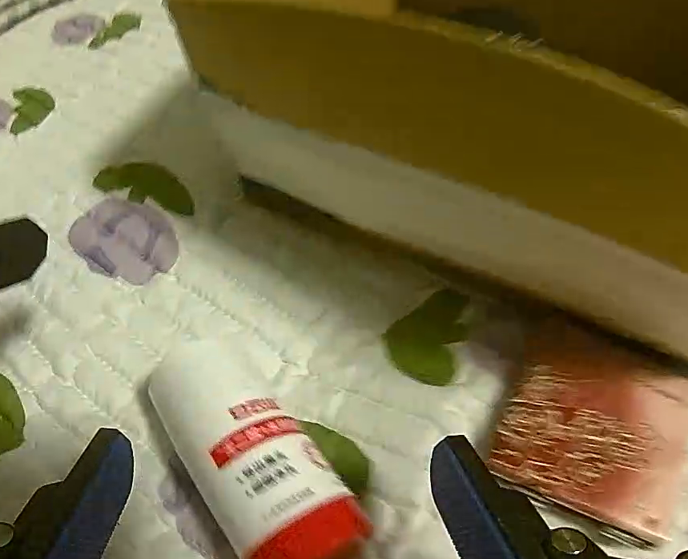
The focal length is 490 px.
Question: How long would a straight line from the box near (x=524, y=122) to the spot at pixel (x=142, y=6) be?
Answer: 11.8 in

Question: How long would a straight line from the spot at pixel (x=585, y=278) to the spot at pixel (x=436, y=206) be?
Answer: 2.2 in

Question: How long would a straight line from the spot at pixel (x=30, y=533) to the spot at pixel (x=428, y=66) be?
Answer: 5.2 in

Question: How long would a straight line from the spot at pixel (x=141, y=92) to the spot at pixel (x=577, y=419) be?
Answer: 10.1 in

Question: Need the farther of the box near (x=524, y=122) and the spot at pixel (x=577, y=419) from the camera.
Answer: The spot at pixel (x=577, y=419)

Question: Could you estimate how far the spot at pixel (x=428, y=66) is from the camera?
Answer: 4.6 in

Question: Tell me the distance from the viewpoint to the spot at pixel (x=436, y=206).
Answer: 6.3 in

